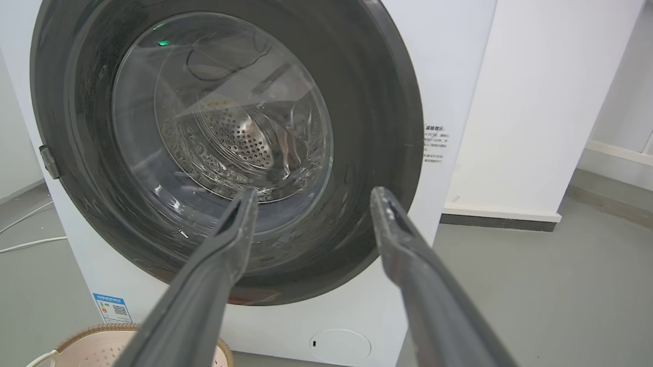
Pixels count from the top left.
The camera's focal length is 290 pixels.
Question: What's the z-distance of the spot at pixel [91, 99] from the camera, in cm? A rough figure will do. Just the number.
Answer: 35

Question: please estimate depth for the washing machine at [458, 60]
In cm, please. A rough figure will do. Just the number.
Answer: 32

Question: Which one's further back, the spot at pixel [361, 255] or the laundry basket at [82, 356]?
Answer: laundry basket at [82, 356]

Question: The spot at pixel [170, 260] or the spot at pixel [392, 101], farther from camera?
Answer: spot at pixel [170, 260]

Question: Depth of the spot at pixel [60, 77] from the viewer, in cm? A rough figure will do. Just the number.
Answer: 33

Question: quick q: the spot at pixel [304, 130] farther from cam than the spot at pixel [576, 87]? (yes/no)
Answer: No.

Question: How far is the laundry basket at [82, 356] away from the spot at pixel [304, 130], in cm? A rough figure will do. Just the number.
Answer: 55

